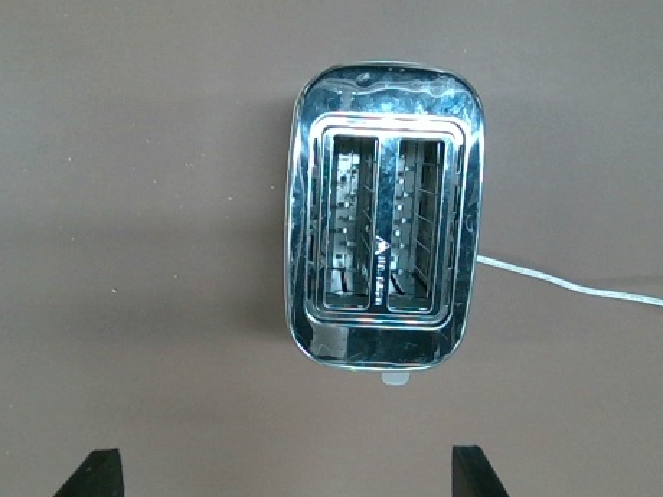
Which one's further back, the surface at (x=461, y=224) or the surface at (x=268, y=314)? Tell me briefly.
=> The surface at (x=268, y=314) is further.
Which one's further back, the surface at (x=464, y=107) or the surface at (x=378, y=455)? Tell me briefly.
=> The surface at (x=378, y=455) is further.
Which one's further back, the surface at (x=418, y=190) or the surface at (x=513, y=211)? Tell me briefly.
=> The surface at (x=513, y=211) is further.
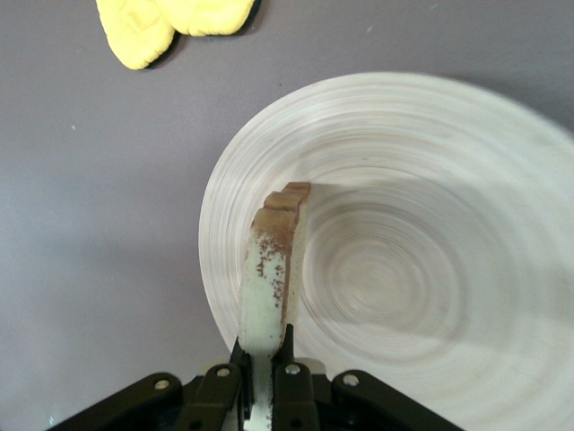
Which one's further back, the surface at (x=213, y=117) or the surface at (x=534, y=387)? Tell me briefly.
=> The surface at (x=213, y=117) is further.
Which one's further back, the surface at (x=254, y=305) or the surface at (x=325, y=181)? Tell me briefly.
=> The surface at (x=325, y=181) is further.
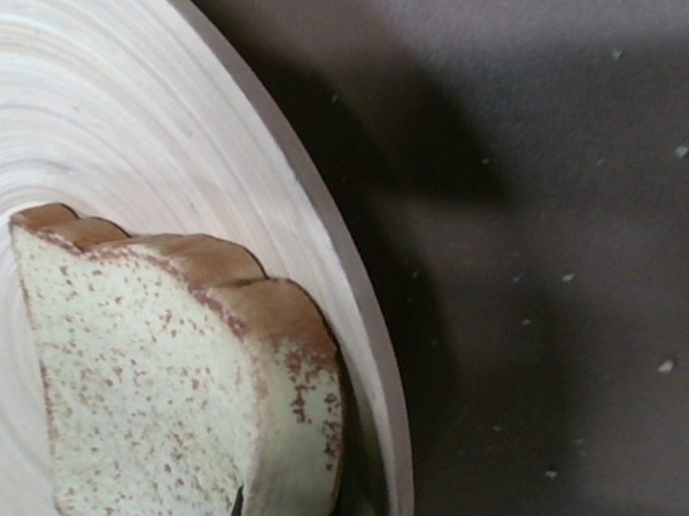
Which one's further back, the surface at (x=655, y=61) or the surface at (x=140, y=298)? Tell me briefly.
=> The surface at (x=140, y=298) is further.
